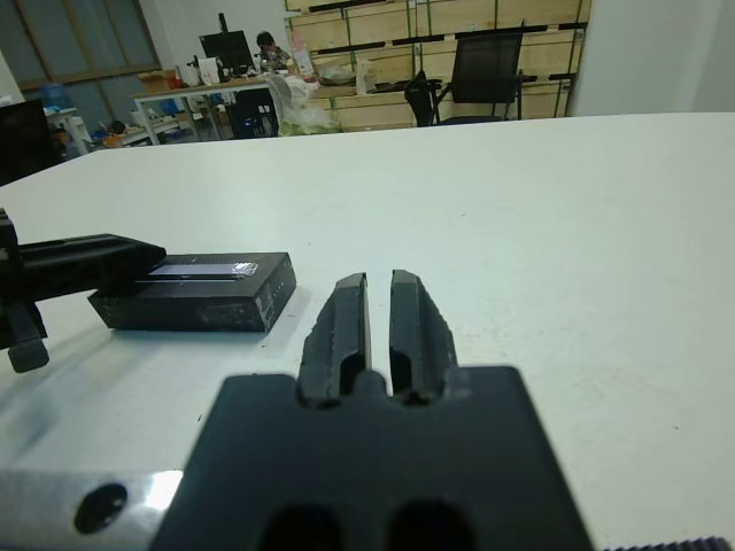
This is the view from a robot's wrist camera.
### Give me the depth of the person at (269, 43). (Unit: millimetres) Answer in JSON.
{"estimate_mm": 3204}

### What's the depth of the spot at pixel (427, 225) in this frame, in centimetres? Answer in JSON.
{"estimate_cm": 31.1}

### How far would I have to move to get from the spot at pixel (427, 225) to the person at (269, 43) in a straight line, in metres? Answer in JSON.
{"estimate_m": 3.864}

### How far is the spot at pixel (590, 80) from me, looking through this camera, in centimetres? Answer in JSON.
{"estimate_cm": 196.7}

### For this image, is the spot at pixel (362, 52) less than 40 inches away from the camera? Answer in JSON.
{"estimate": false}

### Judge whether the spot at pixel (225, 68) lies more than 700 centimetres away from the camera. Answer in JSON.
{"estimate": false}

